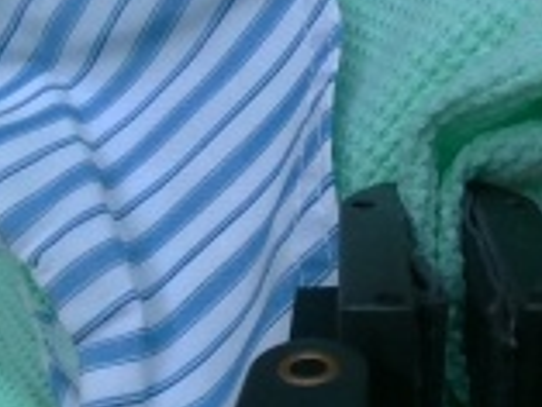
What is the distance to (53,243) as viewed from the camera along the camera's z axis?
0.381 ft

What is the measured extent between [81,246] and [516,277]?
6.8 cm

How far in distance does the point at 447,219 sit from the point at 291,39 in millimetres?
44

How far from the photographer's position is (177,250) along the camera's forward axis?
0.119 metres

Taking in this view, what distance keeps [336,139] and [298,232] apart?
1.5cm

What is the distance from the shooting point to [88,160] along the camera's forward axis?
0.127 metres

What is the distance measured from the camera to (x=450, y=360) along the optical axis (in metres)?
0.088

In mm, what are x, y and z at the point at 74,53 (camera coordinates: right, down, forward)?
(-33, -26, 135)

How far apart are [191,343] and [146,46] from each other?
0.171 feet

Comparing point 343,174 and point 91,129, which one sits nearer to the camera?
point 343,174

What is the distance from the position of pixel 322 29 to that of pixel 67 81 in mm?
47

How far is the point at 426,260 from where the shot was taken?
9.2 centimetres

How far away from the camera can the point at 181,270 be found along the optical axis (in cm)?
11.8

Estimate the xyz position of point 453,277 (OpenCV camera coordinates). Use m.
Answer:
(0.023, 0.009, 0.091)

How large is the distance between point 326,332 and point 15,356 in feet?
0.289

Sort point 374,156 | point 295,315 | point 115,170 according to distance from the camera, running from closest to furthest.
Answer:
point 295,315
point 374,156
point 115,170

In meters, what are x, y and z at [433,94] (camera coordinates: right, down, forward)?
(0.021, -0.014, 0.095)

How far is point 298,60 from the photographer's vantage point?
12.1 centimetres

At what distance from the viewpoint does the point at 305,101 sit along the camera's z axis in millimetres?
120

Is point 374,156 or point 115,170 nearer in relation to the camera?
point 374,156

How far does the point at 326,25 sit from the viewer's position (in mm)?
120

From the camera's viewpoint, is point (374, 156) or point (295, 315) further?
point (374, 156)

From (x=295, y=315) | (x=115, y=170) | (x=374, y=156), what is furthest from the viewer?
(x=115, y=170)
